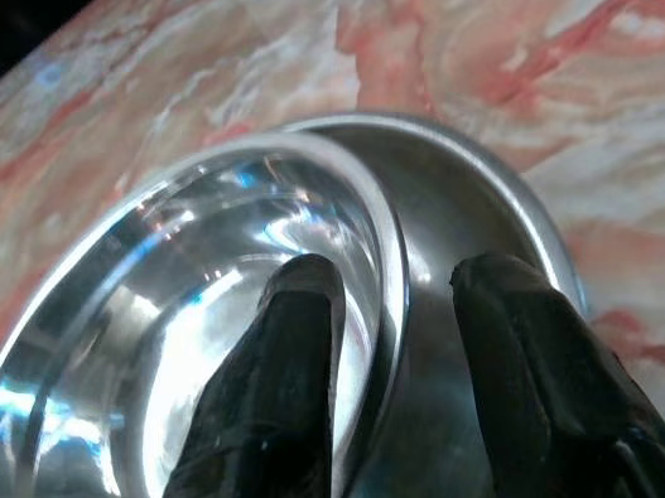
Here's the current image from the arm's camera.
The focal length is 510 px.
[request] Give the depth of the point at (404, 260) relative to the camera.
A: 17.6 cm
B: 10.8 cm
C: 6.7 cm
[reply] B
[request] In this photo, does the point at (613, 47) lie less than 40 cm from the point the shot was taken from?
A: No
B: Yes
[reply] B
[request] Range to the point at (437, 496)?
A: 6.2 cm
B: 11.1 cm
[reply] B
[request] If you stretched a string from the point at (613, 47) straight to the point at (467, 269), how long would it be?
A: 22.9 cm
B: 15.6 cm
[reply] B
